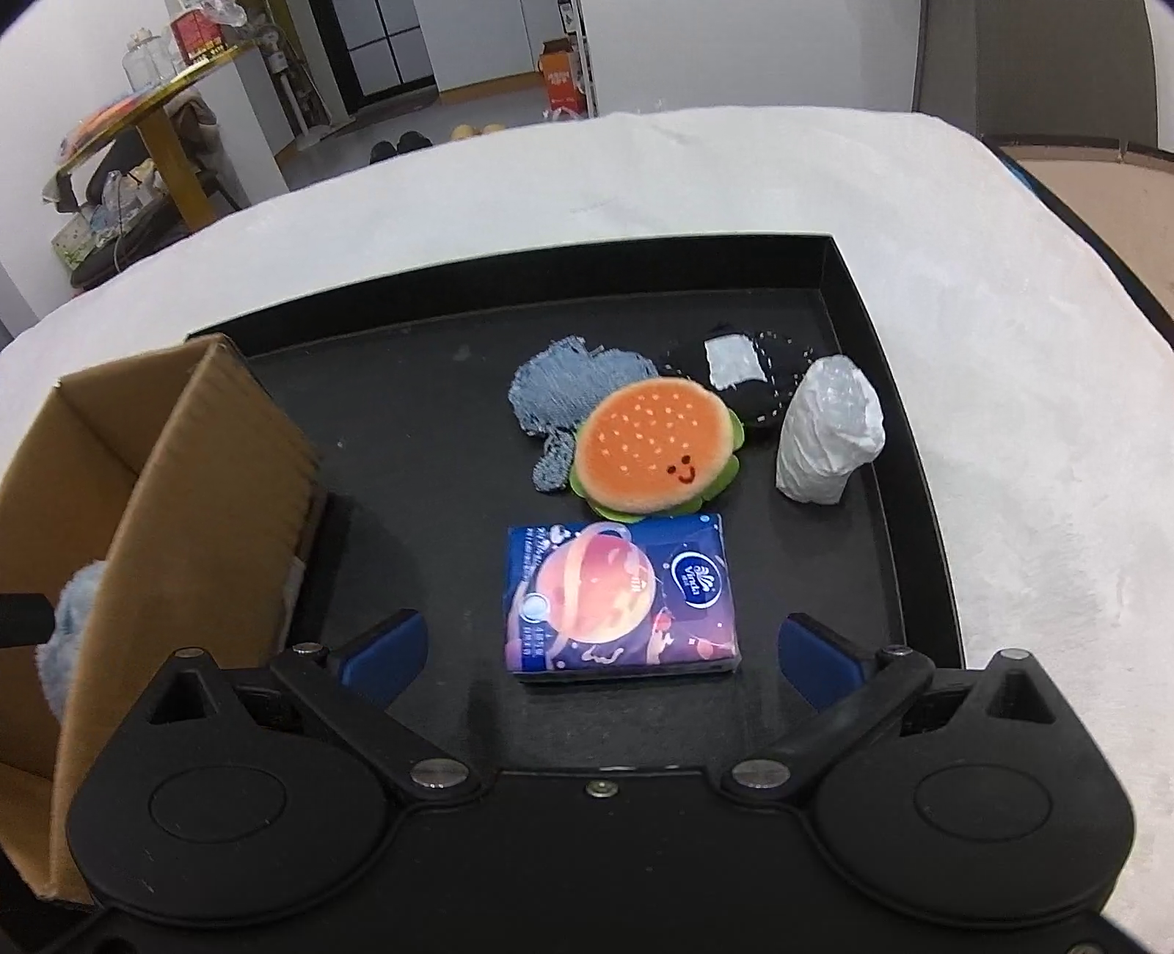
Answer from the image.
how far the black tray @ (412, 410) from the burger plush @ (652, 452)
0.128 m
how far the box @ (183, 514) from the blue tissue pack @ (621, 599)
0.138 m
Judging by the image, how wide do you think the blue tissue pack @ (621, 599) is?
0.041 m
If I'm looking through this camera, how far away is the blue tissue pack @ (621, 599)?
0.139 m
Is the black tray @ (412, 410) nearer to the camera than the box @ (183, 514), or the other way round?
the box
